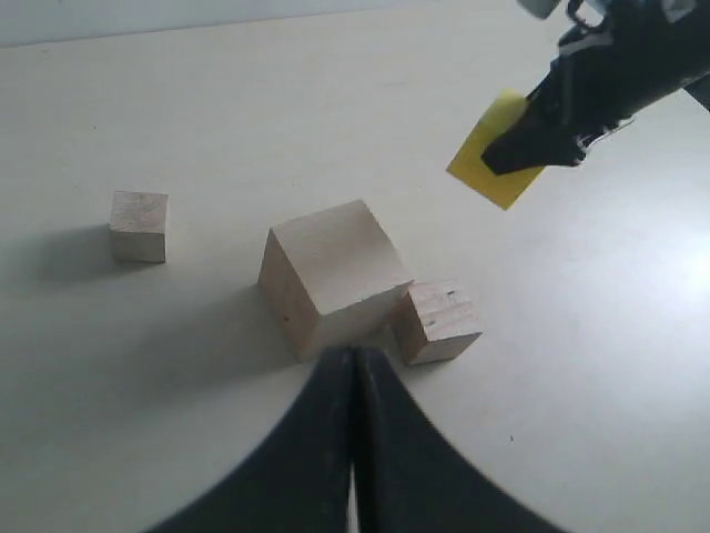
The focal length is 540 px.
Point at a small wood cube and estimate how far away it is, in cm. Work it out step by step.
Position in the image: (139, 213)
Edge pixels: (137, 261), (139, 192)
Size in the image = √((139 - 137)² + (261 - 192)²) = 69 px
True size ≈ 5.3 cm
Depth = focal length × true size / size in the image = 540 × 5.3 / 69 = 41.5 cm
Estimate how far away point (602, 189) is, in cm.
63.6
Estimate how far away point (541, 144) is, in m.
0.350
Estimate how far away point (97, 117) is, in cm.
50.7
